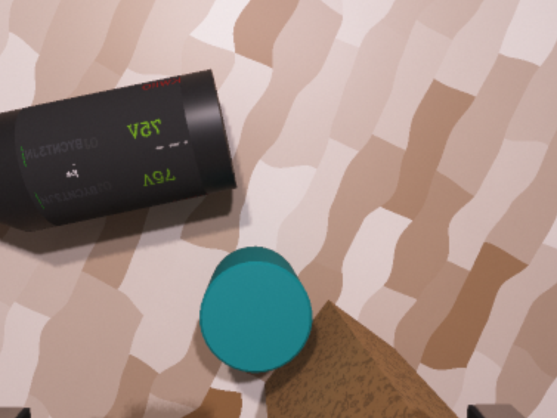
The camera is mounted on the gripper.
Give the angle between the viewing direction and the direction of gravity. Approx. 4 deg
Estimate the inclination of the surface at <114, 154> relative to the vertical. Approx. 81 deg
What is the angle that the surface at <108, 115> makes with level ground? Approx. 27 deg
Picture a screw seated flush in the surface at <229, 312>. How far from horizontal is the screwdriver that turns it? Approx. 90 deg
